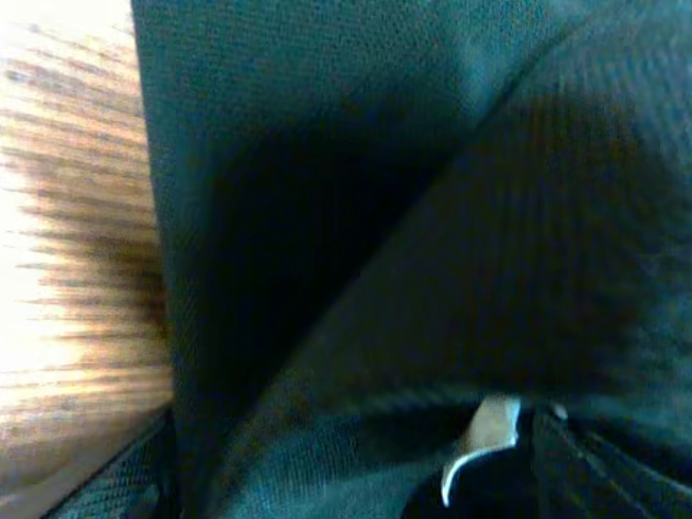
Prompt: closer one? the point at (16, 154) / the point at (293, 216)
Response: The point at (16, 154).

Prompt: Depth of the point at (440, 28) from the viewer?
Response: 9.4 cm.

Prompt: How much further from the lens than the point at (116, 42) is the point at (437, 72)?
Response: 2.3 cm.

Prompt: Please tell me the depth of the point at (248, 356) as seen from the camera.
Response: 9.5 cm.

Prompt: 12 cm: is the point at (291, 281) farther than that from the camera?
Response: Nope.

